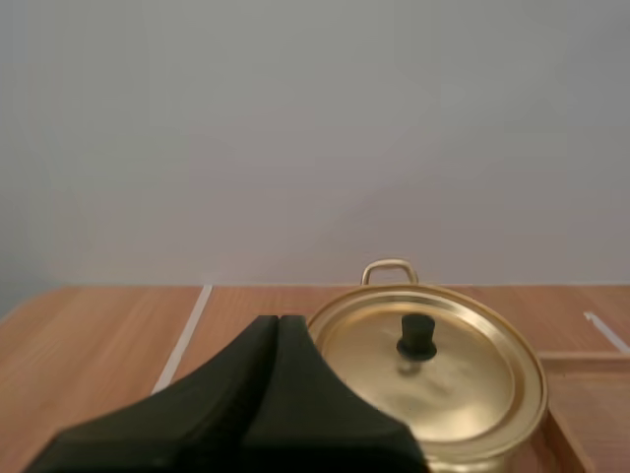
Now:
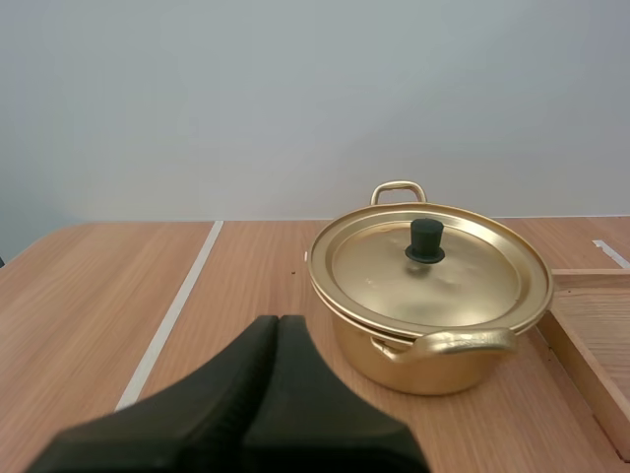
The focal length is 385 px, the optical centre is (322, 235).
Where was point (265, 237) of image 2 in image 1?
[255, 305]
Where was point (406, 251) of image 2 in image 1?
[397, 346]
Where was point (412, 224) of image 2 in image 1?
[404, 318]
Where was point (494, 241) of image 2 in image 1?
[488, 332]
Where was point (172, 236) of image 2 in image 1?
[160, 302]
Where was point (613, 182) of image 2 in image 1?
[602, 253]
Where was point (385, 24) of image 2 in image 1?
[377, 103]
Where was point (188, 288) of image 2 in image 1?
[174, 365]
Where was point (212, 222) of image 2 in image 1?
[200, 286]
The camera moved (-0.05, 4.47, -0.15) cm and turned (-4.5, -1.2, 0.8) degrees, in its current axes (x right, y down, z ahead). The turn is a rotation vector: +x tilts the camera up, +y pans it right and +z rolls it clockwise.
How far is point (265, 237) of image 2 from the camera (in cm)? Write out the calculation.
In image 1: (255, 305)
Lens distortion: small
With the camera's turn undone = (255, 305) rotated by (4.5, 1.2, -0.8) degrees = (265, 275)
Disparity in y = 275 - 237 = 38 px
Pixels from centre = 275 - 235 = 40 px
Depth = (focal length * move down - pixels from centre * move ahead) / disparity = (385 * 4.47 - 40 * (-0.15)) / 38 = (1720.95 - (-6)) / 38 = 1726.95 / 38 = 45.4 cm
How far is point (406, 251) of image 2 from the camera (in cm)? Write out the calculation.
In image 1: (397, 346)
Lens distortion: small
With the camera's turn undone = (397, 346) rotated by (4.5, 1.2, -0.8) degrees = (405, 313)
Disparity in y = 313 - 251 = 62 px
Pixels from centre = 313 - 235 = 78 px
Depth = (focal length * move down - pixels from centre * move ahead) / disparity = (385 * 4.47 - 78 * (-0.15)) / 62 = (1720.95 - (-11.7)) / 62 = 1732.65 / 62 = 27.9 cm
